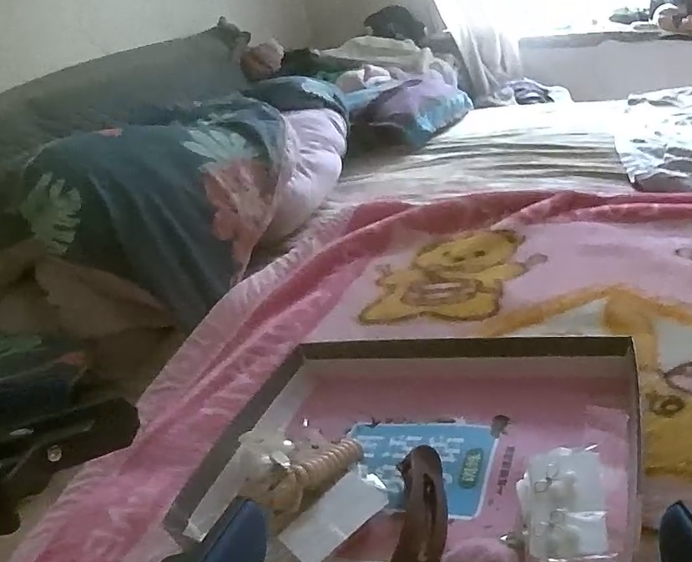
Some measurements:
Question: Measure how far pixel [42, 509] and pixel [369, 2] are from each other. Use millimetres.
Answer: 2875

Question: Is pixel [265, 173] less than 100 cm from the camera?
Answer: Yes

